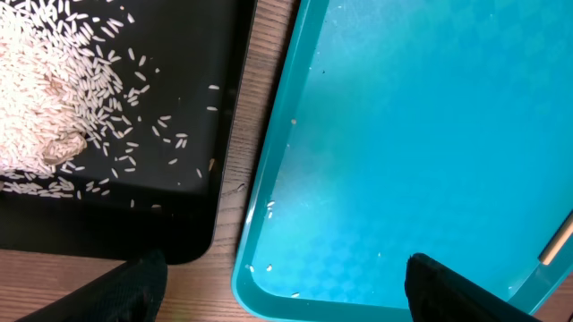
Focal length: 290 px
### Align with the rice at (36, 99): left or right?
left

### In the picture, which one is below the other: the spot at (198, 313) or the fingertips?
the spot at (198, 313)

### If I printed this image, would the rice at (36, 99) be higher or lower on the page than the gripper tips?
higher

